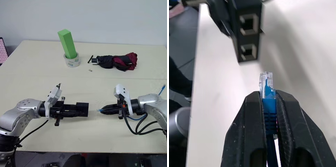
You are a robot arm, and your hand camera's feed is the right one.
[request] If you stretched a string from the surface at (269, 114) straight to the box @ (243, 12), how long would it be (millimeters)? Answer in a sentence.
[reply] The distance is about 71 mm.
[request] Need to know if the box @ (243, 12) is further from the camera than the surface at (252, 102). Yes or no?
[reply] Yes.
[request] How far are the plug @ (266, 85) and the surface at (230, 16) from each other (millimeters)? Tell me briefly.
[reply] ~76 mm
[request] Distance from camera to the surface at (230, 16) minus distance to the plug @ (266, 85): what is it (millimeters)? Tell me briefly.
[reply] Roughly 44 mm.
